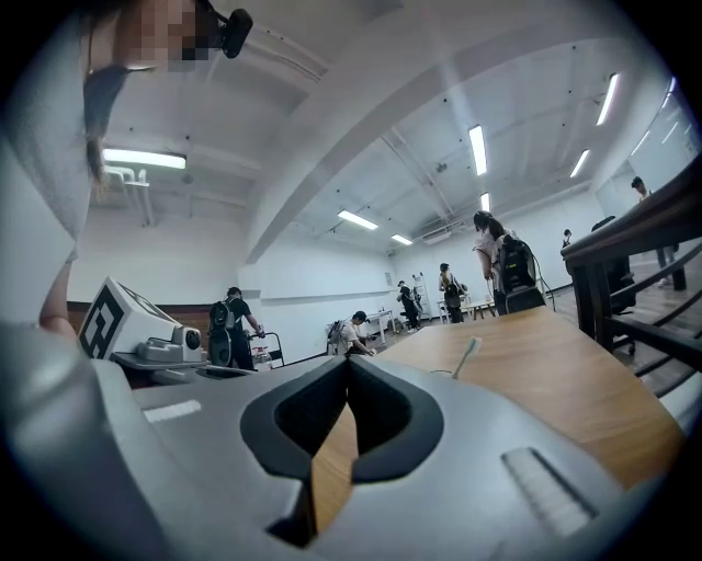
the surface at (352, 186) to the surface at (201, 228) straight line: 2820 millimetres
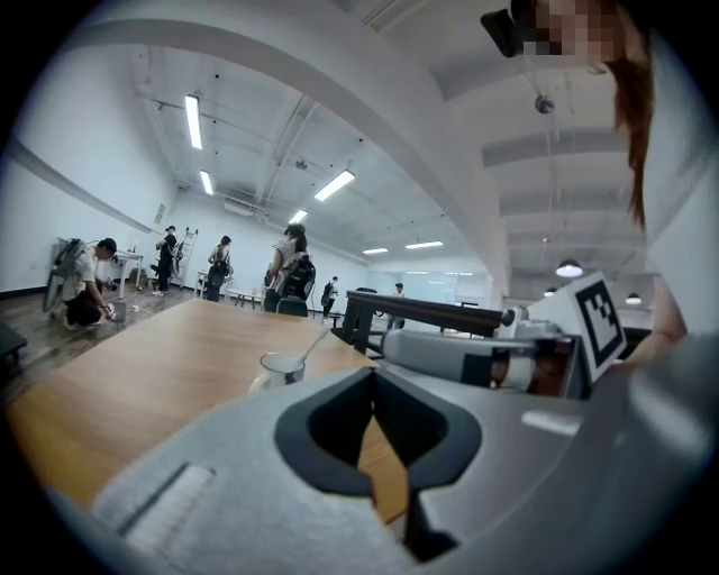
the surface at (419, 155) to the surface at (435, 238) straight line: 4178 millimetres
